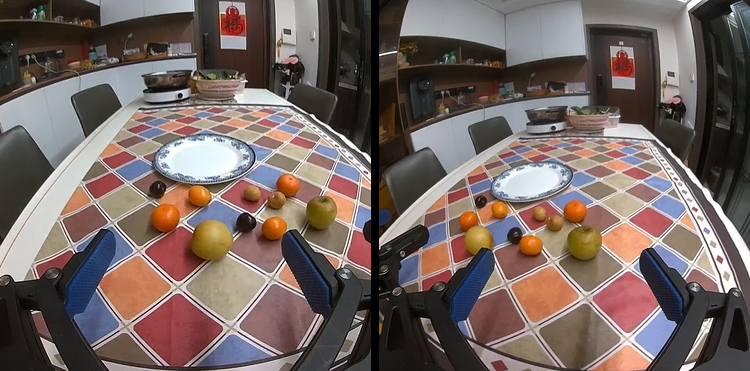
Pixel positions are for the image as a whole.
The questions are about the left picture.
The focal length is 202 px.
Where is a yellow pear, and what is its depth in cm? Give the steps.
Position in the image: (212, 240)
Edge pixels: (205, 259), (218, 220)
Span in the image = √((218 - 205)² + (259 - 220)²) = 41 px
Real span ≈ 4.7 cm
Depth = focal length × real span / span in the image = 202 × 4.7 / 41 = 23.2 cm
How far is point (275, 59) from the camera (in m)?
2.05
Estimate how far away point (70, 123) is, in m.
1.14
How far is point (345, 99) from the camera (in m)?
1.69
